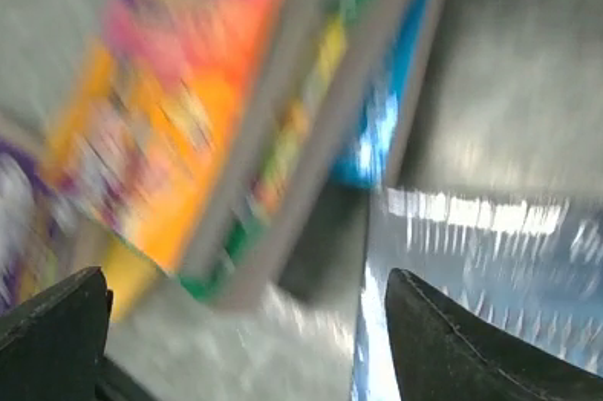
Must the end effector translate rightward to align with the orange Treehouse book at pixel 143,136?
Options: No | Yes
No
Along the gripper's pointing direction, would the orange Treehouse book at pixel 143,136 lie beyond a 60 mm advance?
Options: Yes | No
Yes
